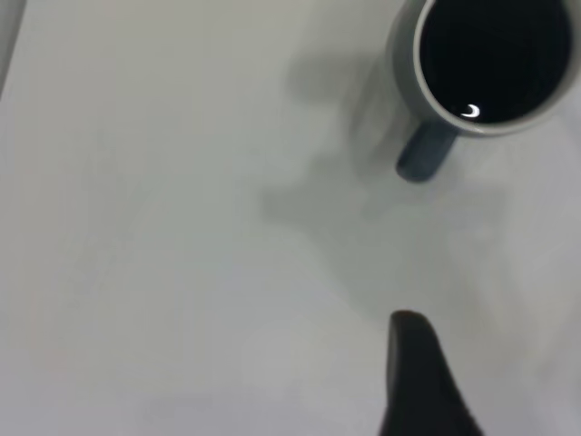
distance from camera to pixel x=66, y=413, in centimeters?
47.0 centimeters
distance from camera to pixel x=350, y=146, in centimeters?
38.9 centimeters
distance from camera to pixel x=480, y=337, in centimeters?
40.5 centimeters
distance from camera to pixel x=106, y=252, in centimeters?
43.3 centimeters
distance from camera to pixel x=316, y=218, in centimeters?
40.4 centimeters
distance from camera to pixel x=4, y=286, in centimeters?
45.3 centimeters
